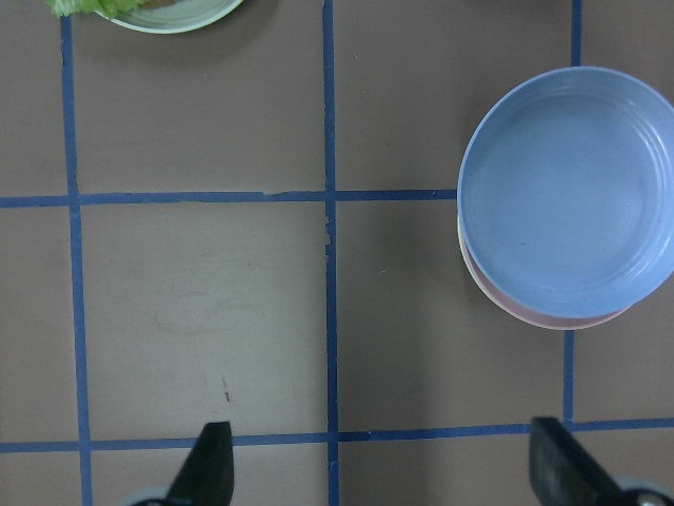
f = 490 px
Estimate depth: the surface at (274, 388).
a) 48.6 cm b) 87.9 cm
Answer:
a
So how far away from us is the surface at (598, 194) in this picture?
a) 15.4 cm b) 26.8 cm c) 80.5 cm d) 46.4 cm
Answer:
d
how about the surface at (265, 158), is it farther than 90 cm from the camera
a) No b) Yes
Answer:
a
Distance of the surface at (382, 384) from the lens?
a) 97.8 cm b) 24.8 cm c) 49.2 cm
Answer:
c
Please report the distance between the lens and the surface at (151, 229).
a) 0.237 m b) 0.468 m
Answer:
b
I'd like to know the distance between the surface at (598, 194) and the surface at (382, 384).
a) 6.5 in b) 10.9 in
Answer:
b
